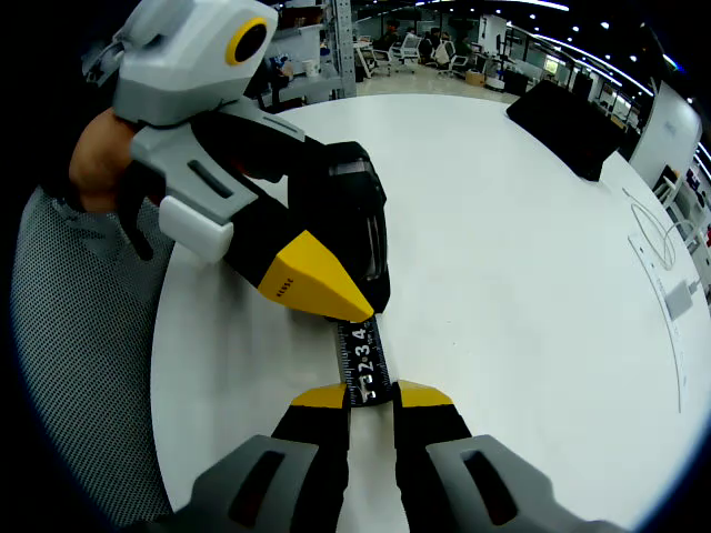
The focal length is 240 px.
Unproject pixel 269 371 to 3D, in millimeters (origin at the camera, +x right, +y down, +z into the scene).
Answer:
(-59, 61, 129)

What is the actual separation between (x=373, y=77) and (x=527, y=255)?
4346mm

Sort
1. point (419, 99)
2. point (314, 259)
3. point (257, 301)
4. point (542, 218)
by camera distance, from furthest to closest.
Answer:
point (419, 99), point (542, 218), point (257, 301), point (314, 259)

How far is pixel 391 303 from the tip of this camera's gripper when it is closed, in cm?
5.0

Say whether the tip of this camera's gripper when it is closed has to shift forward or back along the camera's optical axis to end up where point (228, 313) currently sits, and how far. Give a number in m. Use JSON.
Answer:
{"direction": "forward", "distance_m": 0.027}

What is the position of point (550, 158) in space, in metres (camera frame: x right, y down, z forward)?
(0.292, -0.181, 0.250)

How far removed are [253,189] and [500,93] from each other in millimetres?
4676

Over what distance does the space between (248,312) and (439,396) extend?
133mm

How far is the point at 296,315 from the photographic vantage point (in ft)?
0.486

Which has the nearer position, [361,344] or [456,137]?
[361,344]

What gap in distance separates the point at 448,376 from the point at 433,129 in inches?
12.18

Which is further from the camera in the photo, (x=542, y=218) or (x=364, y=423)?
(x=542, y=218)

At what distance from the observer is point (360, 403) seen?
0.353ft

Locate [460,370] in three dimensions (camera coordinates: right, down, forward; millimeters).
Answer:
(57, 57, 123)

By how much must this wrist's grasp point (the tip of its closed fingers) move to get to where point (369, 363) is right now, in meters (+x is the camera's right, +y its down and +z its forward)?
(-0.001, -0.015, -0.010)

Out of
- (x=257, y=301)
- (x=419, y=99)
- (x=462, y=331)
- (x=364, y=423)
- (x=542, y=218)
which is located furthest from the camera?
(x=419, y=99)

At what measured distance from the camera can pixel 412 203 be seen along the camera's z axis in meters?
0.195

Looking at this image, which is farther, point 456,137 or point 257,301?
point 456,137

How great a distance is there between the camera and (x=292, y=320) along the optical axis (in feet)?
0.482

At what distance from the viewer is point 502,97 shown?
8.403 feet

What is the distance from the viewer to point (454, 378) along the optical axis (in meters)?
0.121

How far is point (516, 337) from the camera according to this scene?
12.9 centimetres

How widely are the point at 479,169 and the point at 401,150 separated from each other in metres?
0.092

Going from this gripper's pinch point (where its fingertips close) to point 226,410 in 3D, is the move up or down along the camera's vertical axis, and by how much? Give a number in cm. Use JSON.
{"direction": "down", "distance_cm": 2.7}

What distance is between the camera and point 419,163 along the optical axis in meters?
0.228

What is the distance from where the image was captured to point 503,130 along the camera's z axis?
0.289 metres

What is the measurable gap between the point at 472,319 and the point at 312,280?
0.347ft
